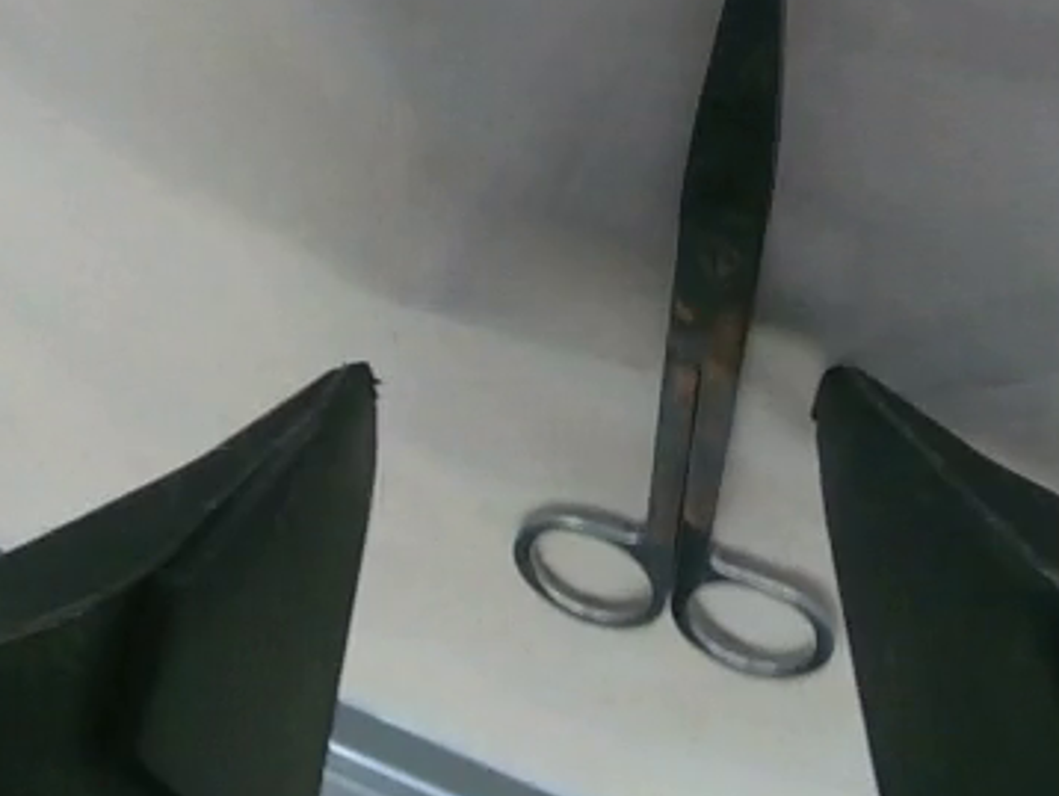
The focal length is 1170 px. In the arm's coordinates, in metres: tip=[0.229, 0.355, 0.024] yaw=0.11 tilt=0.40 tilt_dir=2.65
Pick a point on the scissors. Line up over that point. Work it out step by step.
Scissors: pixel (678, 554)
Where the gripper would land: (622, 342)
Error right in the picture: about 0.009 m
Error up in the picture: about -0.042 m
Picture right, in the arm's axes = (cos(yaw), sin(yaw)) = (cos(0.11), sin(0.11)) = (0.994, 0.110)
Picture up, in the arm's axes = (-sin(yaw), cos(yaw)) = (-0.110, 0.994)
Move = error right * picture right + error up * picture up = 0.009 * (0.994, 0.110) + (-0.042) * (-0.110, 0.994) = (0.014, -0.041) m
Goal = tip + move = (0.229, 0.355) + (0.014, -0.041) = (0.243, 0.314) m
Distance to move = sqrt(0.014^2 + (-0.041)^2) = 0.043 m
Lined up before the move (within 0.02 m)? 0.043 >= 0.02, so no
